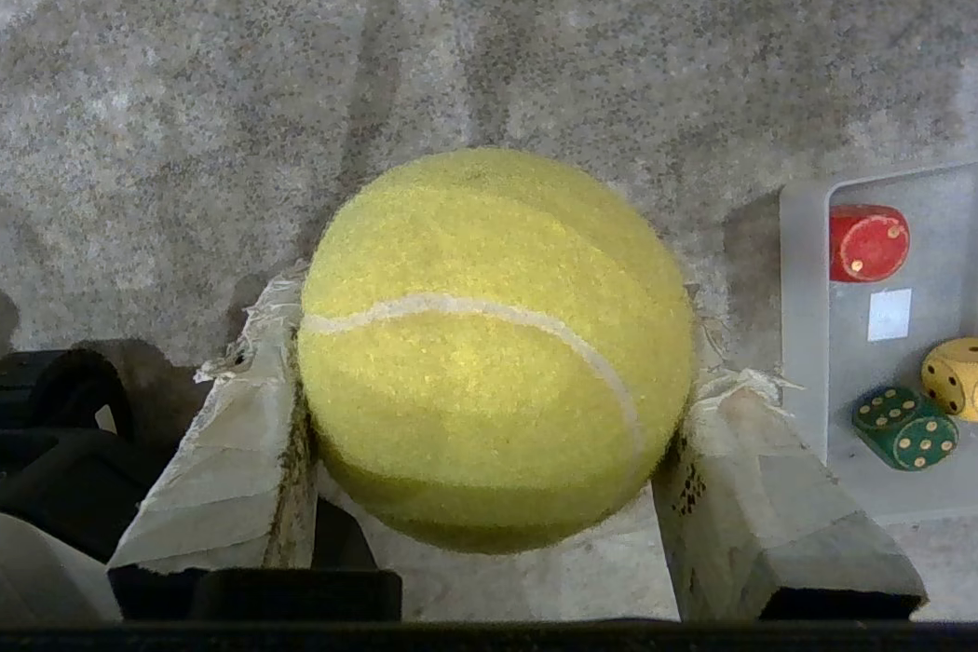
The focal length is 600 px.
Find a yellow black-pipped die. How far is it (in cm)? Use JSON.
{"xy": [973, 378], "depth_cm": 43.9}
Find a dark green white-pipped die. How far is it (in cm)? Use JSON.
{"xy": [904, 427], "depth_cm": 45.1}
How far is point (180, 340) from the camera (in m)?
0.519
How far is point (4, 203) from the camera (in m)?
0.490
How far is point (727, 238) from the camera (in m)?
0.465
